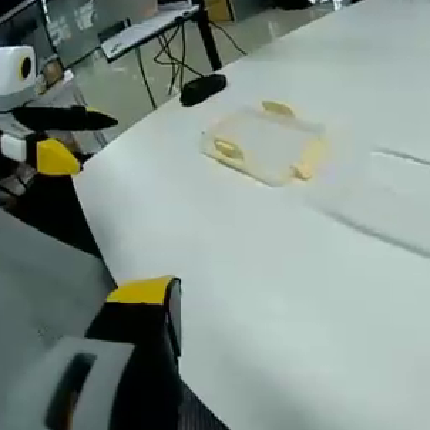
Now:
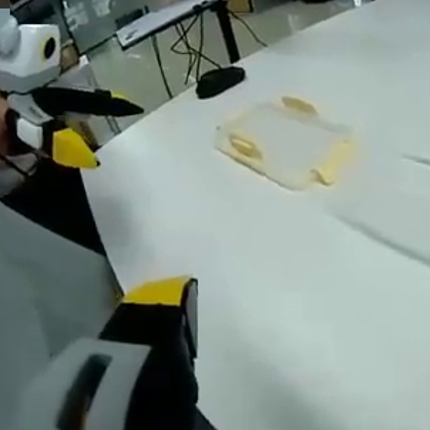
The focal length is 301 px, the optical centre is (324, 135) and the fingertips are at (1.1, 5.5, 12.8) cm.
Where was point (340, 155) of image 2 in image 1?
[317, 152]
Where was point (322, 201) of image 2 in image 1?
[301, 195]
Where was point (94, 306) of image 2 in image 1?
[91, 305]
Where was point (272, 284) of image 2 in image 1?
[256, 274]
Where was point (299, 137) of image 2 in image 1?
[278, 138]
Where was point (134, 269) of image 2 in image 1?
[128, 269]
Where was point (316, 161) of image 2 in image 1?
[295, 159]
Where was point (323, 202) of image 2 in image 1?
[303, 196]
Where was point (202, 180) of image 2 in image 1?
[189, 182]
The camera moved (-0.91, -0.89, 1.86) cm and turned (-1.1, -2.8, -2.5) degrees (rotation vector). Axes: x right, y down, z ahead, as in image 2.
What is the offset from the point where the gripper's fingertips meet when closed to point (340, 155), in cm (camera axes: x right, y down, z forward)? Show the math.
In image 1: (317, 152)
Lens distortion: small
Without the rotation = (317, 152) rotated by (1.1, 2.8, 2.5) degrees = (331, 146)
Parallax in x = 331 − 340 = -9 px, too small to triangulate
Depth ≈ 33.9 cm
Right of the camera = (x − centre x) × depth / focal length = (340 − 324) × 33.9 / 301 = 1.8 cm
Down from the camera = (y − centre y) × depth / focal length = (155 − 135) × 33.9 / 301 = 2.3 cm
From the fingertips = (right, down, depth) − fingertips = (1.8, 2.3, 33.9) − (1.1, 5.5, 12.8) = (0.7, -3.2, 21.1) cm
Is that point where the fingertips would close? no
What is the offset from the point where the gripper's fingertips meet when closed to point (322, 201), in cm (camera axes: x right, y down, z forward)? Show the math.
In image 1: (301, 195)
Lens distortion: small
Without the rotation = (301, 195) rotated by (1.1, 2.8, 2.5) degrees = (313, 188)
Parallax in y = 188 − 201 = -13 px
Pixels from centre = 188 − 135 = 53 px
Depth = (focal length × move down − pixels from centre × move ahead) / parallax = (301 × (-0.89) − 53 × 1.86) / (-13) = (-267.89 − 98.58) / (-13) = -366.47 / (-13) = 28.2 cm
Right of the camera = (x − centre x) × depth / focal length = (322 − 324) × 28.2 / 301 = -0.2 cm
Down from the camera = (y − centre y) × depth / focal length = (201 − 135) × 28.2 / 301 = 6.2 cm
From the fingertips = (right, down, depth) − fingertips = (-0.2, 6.2, 28.2) − (1.1, 5.5, 12.8) = (-1.3, 0.7, 15.4) cm
Is that point where the fingertips would close? no
